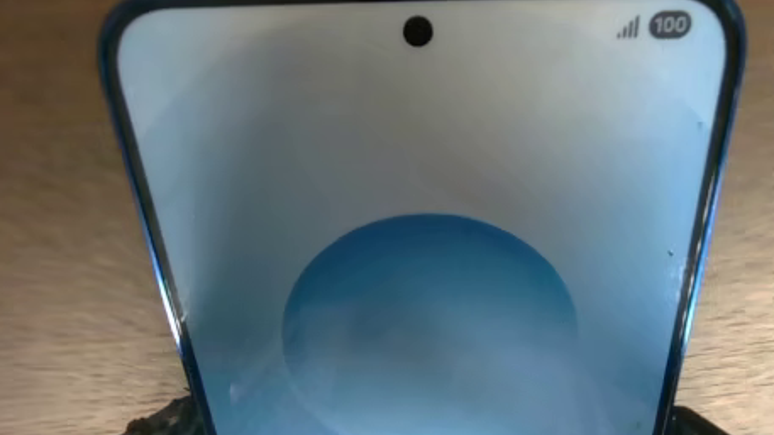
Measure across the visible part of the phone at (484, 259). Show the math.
True size ≈ 7.3 cm
Endpoints: (154, 259), (702, 259)
Apparent size = 702 − 154 = 548 px
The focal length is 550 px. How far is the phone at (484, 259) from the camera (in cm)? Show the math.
Distance from the camera = focal length × true size ÷ apparent size = 550 × 7.3 ÷ 548 = 7.3 cm
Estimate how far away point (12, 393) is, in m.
0.13
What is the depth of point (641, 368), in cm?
8.0
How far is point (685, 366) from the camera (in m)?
0.14
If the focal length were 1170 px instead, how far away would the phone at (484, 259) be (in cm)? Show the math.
Distance from the camera = focal length × true size ÷ apparent size = 1170 × 7.3 ÷ 548 = 15.6 cm
